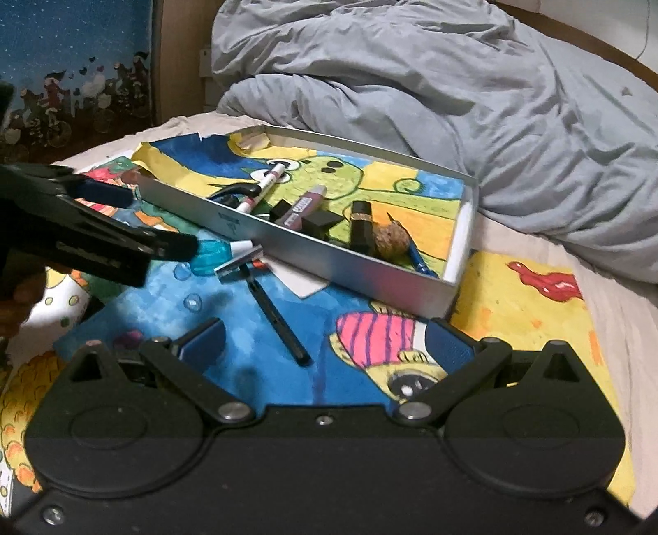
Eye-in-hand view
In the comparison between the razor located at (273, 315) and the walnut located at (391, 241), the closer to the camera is the razor.
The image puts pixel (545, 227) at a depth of 29.6 cm.
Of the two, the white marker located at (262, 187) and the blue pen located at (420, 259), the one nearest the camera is the blue pen.
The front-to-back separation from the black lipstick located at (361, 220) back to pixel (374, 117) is 15.7 cm.
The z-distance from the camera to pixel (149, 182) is 28.4 cm.
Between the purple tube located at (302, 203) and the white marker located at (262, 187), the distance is 6.7 cm.
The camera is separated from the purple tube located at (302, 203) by 28.6 cm.
